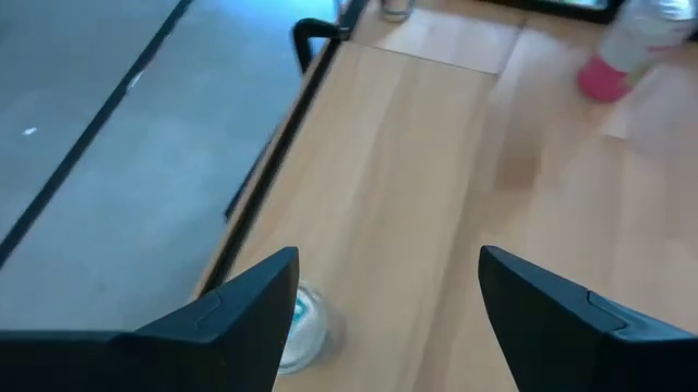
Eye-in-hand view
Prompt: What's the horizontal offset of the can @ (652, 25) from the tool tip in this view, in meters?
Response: Right by 0.290 m

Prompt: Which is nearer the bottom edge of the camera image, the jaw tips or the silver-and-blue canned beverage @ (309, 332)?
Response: The silver-and-blue canned beverage @ (309, 332)

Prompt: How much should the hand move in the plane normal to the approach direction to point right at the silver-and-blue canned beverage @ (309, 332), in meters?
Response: Left by 0.034 m; down by 0.078 m

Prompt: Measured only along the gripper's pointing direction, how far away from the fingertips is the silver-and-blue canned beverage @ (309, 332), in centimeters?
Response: About 5.9 cm

